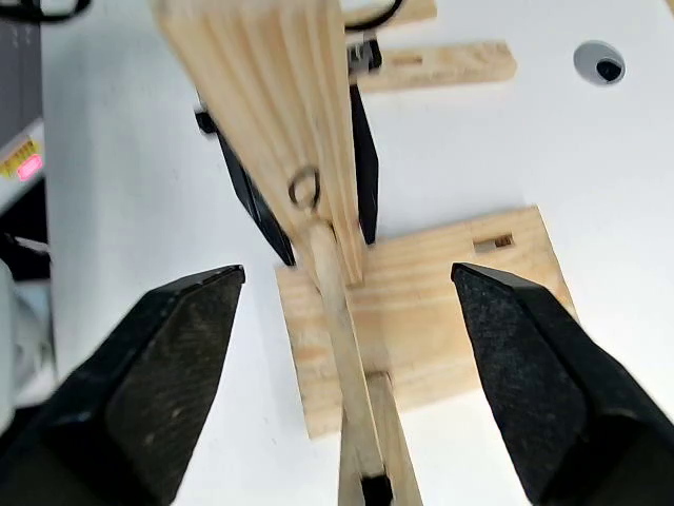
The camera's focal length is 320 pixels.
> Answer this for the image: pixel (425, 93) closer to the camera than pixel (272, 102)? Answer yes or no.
No
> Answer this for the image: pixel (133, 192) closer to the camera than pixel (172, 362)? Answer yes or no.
No
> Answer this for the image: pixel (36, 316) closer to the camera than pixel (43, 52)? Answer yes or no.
Yes
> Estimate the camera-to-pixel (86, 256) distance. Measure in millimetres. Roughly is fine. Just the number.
282
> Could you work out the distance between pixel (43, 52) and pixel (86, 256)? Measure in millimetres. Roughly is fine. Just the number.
224
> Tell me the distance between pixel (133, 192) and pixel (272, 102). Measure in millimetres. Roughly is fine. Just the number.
270
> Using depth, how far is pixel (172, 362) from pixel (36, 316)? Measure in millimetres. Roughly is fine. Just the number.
308
